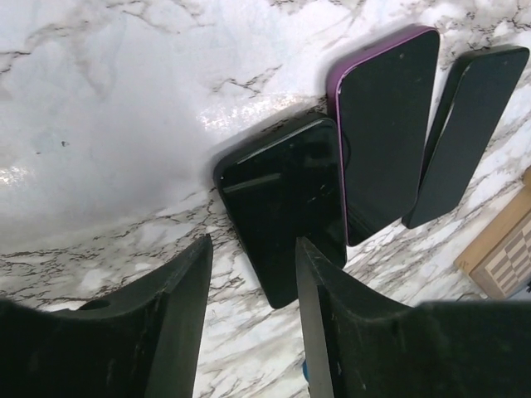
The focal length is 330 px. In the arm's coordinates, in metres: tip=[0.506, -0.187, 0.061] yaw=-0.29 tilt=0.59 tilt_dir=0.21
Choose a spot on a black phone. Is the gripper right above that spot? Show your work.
Black phone: pixel (279, 186)
Going straight down, the gripper lands at: (228, 212)
Error right in the picture: about 0.030 m
Error up in the picture: about 0.008 m
Picture right, in the arm's axes = (cos(yaw), sin(yaw)) = (cos(-0.29), sin(-0.29)) = (0.958, -0.286)
Picture up, in the arm's axes = (-sin(yaw), cos(yaw)) = (0.286, 0.958)
Move = error right * picture right + error up * picture up = 0.030 * (0.958, -0.286) + 0.008 * (0.286, 0.958) = (0.031, -0.001) m
Goal = tip + move = (0.506, -0.187) + (0.031, -0.001) = (0.537, -0.188) m
Length of the move = sqrt(0.031^2 + (-0.001)^2) = 0.031 m
Lined up (within 0.02 m)? 0.031 >= 0.02, so no
